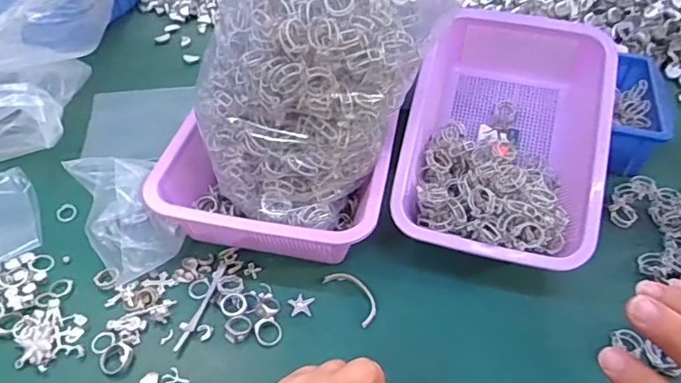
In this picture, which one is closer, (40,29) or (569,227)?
(569,227)

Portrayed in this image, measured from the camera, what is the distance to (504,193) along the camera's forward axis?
20.33 inches

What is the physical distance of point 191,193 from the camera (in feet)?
1.844

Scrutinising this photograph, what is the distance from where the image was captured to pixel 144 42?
837 millimetres

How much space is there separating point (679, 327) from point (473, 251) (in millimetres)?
263

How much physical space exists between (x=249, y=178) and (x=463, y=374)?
0.265 meters

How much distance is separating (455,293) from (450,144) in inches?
6.37

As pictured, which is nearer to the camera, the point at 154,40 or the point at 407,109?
the point at 407,109

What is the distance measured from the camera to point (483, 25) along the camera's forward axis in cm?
58.7

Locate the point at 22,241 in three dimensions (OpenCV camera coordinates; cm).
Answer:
(-32.4, 5.1, 53.7)

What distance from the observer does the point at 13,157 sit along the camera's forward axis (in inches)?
25.02

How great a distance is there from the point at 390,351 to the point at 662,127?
40.9cm

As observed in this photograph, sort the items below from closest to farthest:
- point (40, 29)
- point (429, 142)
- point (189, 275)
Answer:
point (189, 275) < point (429, 142) < point (40, 29)

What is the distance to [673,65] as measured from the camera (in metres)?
0.799

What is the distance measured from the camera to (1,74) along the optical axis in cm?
64.1

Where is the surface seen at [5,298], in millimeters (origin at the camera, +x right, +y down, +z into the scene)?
(-315, 101, 496)

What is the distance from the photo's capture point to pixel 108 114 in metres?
0.709

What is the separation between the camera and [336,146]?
1.506 feet

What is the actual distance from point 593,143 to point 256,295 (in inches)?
14.30

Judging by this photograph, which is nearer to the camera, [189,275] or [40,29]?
[189,275]

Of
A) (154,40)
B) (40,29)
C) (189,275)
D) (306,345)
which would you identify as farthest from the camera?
(154,40)

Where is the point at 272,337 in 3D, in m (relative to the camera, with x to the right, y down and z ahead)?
(-0.062, 0.133, 0.479)

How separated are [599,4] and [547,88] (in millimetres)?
338
